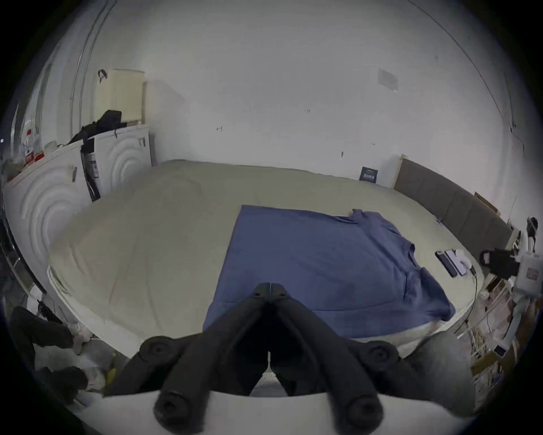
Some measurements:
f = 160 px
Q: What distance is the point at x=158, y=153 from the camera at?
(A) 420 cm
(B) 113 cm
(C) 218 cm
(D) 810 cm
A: (B) 113 cm
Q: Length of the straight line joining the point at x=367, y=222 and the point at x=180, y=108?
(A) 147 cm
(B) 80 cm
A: (A) 147 cm
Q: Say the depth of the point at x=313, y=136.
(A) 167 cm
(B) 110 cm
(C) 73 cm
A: (B) 110 cm
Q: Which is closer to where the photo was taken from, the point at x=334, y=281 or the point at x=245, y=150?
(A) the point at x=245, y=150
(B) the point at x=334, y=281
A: (B) the point at x=334, y=281
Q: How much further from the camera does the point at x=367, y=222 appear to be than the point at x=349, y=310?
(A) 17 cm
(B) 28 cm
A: (B) 28 cm
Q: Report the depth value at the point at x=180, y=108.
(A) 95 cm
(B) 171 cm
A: (A) 95 cm
